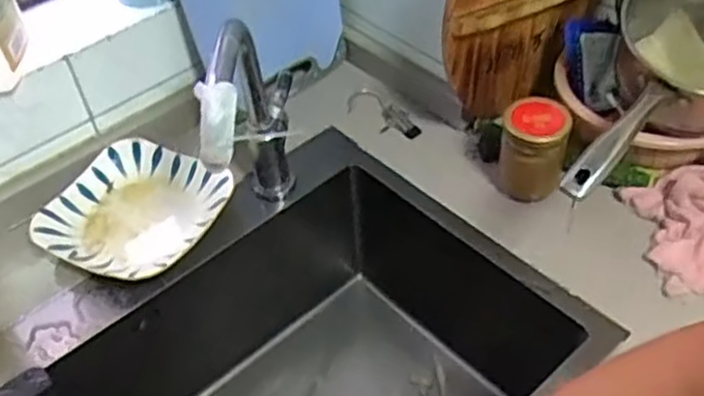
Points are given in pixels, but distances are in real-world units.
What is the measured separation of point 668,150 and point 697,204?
0.216 ft

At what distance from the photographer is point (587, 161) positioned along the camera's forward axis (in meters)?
0.646

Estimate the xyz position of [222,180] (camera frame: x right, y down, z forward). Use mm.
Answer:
(-151, -21, 849)

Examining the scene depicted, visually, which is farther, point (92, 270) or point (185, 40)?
point (185, 40)

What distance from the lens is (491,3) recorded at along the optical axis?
808 millimetres

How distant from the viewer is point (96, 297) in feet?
2.579

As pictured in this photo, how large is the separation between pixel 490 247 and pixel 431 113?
225mm

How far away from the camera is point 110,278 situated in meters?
0.755

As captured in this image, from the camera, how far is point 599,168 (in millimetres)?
648

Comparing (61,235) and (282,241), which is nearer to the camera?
(61,235)

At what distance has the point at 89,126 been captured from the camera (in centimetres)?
86.6

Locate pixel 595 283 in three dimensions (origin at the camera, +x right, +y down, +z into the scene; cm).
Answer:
(24.8, 8.7, 74.1)

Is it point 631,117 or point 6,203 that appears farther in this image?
point 6,203

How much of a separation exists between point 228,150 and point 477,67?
1.144ft

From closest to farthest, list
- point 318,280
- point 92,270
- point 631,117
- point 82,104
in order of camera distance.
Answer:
point 631,117 < point 92,270 < point 82,104 < point 318,280

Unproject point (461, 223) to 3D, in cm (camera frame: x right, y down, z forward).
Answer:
(12.4, 2.9, 82.4)

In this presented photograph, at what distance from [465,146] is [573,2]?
0.223 metres

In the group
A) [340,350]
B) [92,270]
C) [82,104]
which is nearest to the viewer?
[92,270]

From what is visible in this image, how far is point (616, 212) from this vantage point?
0.810 m

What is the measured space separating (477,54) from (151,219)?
421mm

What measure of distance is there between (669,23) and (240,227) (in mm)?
541

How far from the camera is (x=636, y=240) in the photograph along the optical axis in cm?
78.5

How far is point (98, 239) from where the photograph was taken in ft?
2.720
